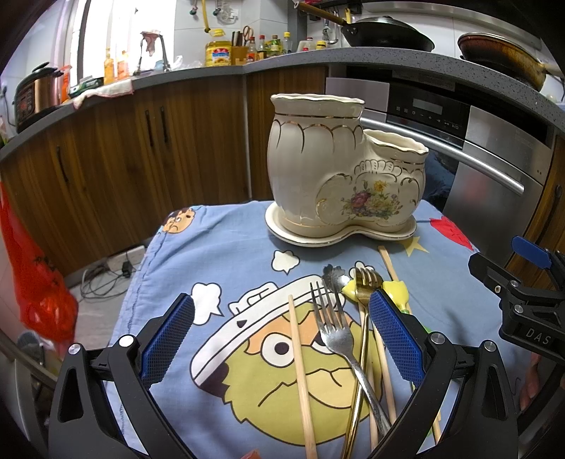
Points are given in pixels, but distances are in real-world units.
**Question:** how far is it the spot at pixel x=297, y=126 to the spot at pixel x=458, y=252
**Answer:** About 257 millimetres.

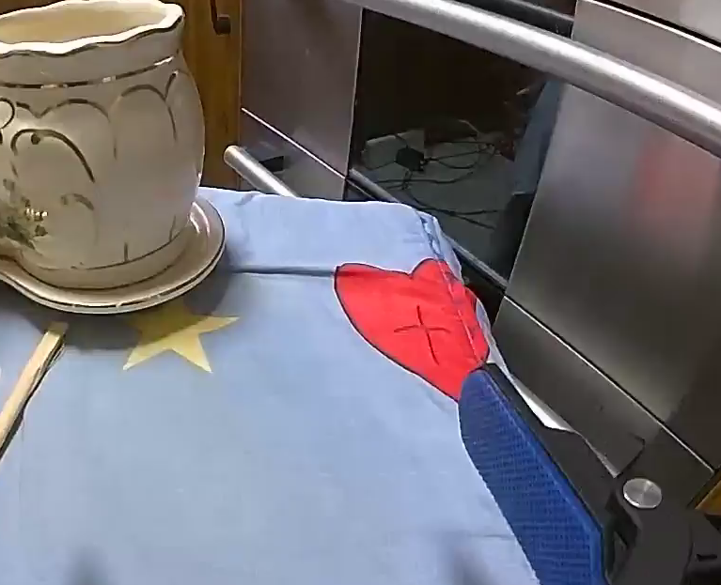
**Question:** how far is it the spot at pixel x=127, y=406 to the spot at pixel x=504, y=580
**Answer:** About 139 millimetres.

